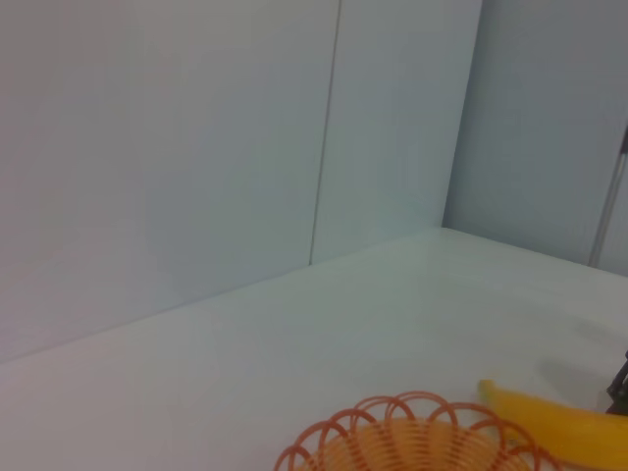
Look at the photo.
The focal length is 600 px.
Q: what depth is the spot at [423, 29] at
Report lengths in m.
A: 0.818 meters
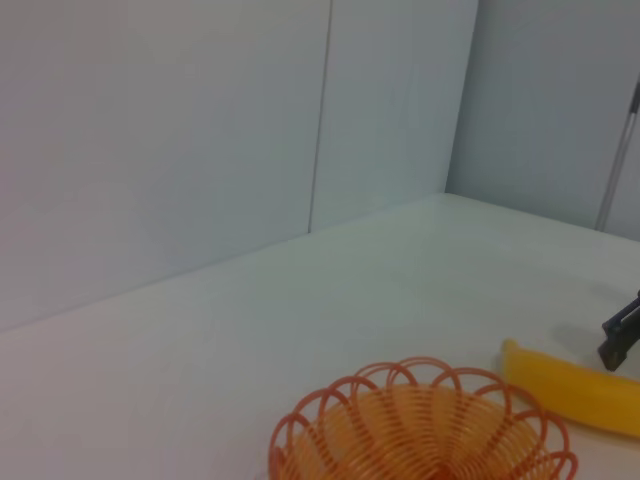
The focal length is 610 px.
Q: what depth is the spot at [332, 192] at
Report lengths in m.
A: 0.760 meters
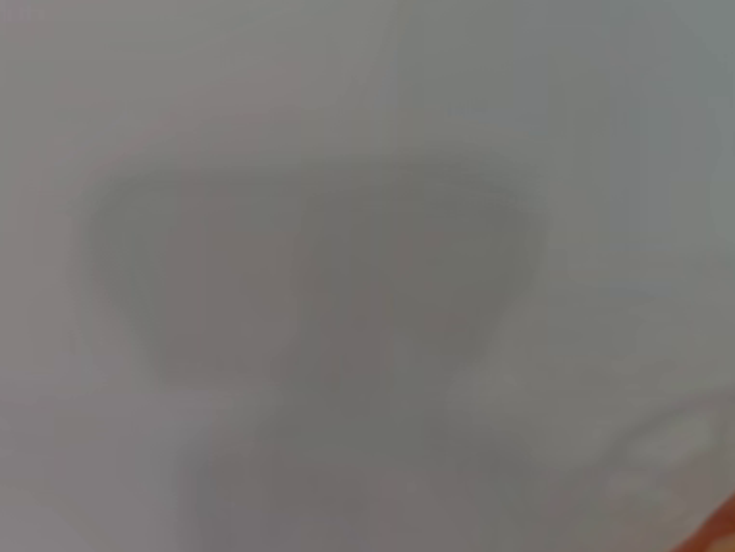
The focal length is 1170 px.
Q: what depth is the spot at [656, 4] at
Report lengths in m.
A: 0.312 meters
